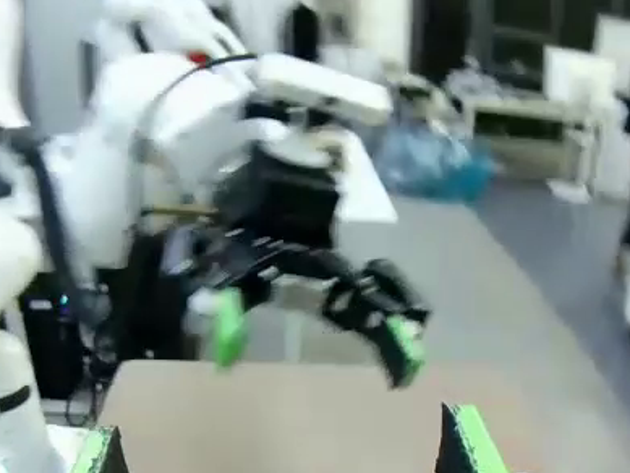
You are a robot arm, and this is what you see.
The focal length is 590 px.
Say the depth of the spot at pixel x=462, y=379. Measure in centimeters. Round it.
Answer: Looks like 86 centimeters.
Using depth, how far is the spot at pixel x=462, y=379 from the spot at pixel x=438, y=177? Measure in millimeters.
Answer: They're about 3160 millimeters apart.
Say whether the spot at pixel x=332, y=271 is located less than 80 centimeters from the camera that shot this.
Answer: yes
